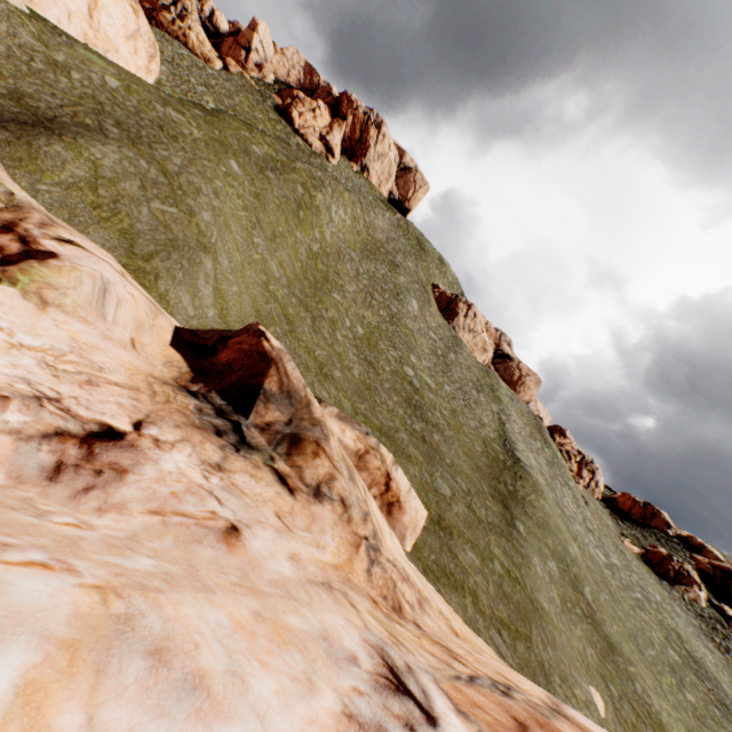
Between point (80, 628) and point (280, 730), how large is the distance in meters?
1.35

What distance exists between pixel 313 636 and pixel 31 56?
24053 mm

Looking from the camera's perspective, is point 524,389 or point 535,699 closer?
point 535,699

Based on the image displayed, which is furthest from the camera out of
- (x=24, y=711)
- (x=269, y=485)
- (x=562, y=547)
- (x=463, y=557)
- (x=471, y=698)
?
(x=562, y=547)

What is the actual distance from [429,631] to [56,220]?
47.1 ft

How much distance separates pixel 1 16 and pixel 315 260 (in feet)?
65.6

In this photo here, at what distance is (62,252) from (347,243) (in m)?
34.1

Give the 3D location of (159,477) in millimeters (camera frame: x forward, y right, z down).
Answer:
(5867, -3309, 1788)

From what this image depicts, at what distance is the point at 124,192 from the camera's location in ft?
45.1

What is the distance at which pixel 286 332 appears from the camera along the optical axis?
2072 cm

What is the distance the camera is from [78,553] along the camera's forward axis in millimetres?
3188

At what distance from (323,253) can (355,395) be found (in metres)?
16.3

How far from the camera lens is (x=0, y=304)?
21.4 ft

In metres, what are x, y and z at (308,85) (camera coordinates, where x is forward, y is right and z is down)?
(70.25, -11.09, -53.89)

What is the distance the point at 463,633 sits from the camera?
27.8ft

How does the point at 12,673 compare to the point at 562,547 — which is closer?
the point at 12,673

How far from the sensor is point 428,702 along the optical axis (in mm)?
4055

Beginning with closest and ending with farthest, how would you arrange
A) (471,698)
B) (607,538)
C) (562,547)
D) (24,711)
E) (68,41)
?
(24,711) → (471,698) → (68,41) → (562,547) → (607,538)

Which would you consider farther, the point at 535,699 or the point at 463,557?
the point at 463,557

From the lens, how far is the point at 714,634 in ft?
121

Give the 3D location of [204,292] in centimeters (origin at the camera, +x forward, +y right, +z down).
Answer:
(1501, -664, -303)

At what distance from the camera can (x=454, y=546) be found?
1684 centimetres

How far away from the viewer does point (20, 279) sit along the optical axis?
766 cm
